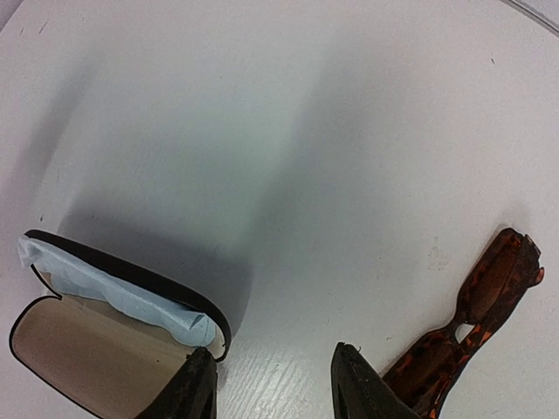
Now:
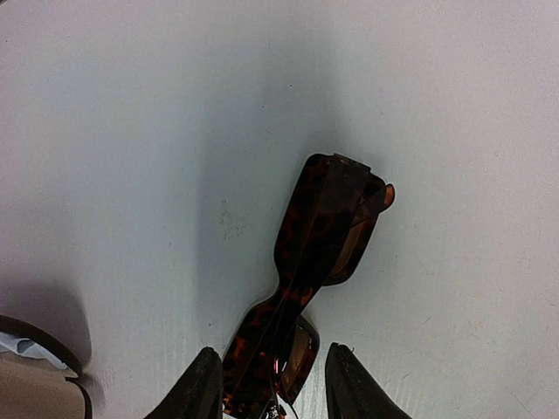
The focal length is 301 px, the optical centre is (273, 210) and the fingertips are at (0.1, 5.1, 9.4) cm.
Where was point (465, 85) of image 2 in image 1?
out of view
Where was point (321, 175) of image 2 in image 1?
[511, 245]
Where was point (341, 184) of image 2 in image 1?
[526, 259]
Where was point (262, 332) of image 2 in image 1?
[433, 355]
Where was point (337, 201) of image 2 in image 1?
[523, 270]
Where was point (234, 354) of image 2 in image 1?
[399, 369]
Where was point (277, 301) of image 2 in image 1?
[448, 332]
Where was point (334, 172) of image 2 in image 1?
[524, 249]
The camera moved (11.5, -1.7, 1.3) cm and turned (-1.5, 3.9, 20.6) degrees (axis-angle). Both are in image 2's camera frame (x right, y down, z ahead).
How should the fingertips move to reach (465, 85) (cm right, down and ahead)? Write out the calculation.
Same point in image 1: out of view, so can't triangulate
Estimated depth ≈ 15.3 cm
Right of the camera ≈ 12.2 cm
Down from the camera ≈ -7.9 cm
From the fingertips = (right, down, depth) - fingertips = (12.2, -7.9, 15.3) - (0.1, 5.1, 9.4) = (12.1, -13.0, 5.9) cm
Between the fingers? no
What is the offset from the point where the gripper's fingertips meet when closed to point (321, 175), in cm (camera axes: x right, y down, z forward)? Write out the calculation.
Same point in image 1: (511, 245)
Lens distortion: too large to triangulate
Estimated depth ≈ 14.6 cm
Right of the camera = (x - centre x) * depth / focal length = (321 - 273) * 14.6 / 301 = 2.3 cm
Down from the camera = (y - centre y) * depth / focal length = (175 - 210) * 14.6 / 301 = -1.7 cm
From the fingertips = (right, down, depth) - fingertips = (2.3, -1.7, 14.6) - (0.1, 5.1, 9.4) = (2.2, -6.8, 5.2) cm
Between the fingers? no
